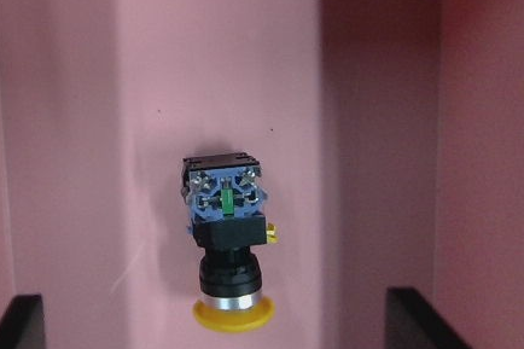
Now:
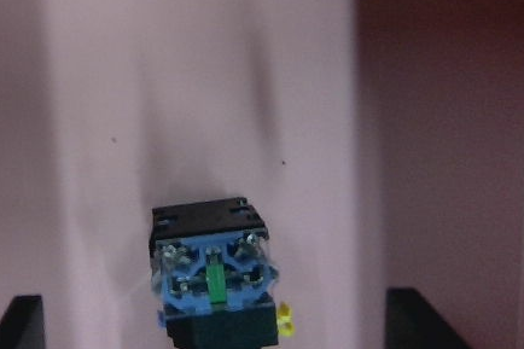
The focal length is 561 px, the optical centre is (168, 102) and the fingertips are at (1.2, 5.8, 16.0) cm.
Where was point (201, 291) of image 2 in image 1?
[217, 207]
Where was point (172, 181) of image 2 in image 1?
[197, 141]
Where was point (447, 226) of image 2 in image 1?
[383, 177]
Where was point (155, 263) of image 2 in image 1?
[186, 190]
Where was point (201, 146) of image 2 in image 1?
[217, 118]
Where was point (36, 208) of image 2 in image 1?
[105, 154]
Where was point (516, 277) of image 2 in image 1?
[432, 213]
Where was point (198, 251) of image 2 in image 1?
[216, 180]
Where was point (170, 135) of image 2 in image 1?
[197, 110]
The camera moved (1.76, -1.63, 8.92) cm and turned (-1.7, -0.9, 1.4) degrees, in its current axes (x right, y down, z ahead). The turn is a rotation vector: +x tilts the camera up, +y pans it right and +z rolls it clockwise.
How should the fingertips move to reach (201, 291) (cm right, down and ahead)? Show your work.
In image 1: (217, 207)
Lens distortion: small
With the camera's turn undone = (217, 207) rotated by (1.7, 0.9, -1.4) degrees = (228, 189)
Disparity in y = 189 − 291 = -102 px
Pixels from centre = 189 − 102 = 87 px
Depth = (focal length × move down − pixels from centre × move ahead) / disparity = (561 × (-1.63) − 87 × 8.92) / (-102) = (-914.43 − 776.04) / (-102) = -1690.47 / (-102) = 16.6 cm
Right of the camera = (x − centre x) × depth / focal length = (201 − 168) × 16.6 / 561 = 1.0 cm
Down from the camera = (y − centre y) × depth / focal length = (291 − 102) × 16.6 / 561 = 5.6 cm
From the fingertips = (right, down, depth) − fingertips = (1.0, 5.6, 16.6) − (1.2, 5.8, 16.0) = (-0.2, -0.2, 0.6) cm
Between the fingers? maybe
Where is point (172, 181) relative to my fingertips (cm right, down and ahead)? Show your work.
In image 1: (197, 141)
Lens distortion: small
With the camera's turn undone = (197, 141) rotated by (1.7, 0.9, -1.4) degrees = (207, 124)
Disparity in y = 124 − 181 = -57 px
Pixels from centre = 124 − 102 = 22 px
Depth = (focal length × move down − pixels from centre × move ahead) / disparity = (561 × (-1.63) − 22 × 8.92) / (-57) = (-914.43 − 196.24) / (-57) = -1110.67 / (-57) = 19.5 cm
Right of the camera = (x − centre x) × depth / focal length = (172 − 168) × 19.5 / 561 = 0.1 cm
Down from the camera = (y − centre y) × depth / focal length = (181 − 102) × 19.5 / 561 = 2.7 cm
From the fingertips = (right, down, depth) − fingertips = (0.1, 2.7, 19.5) − (1.2, 5.8, 16.0) = (-1.1, -3.1, 3.5) cm
Between the fingers? no
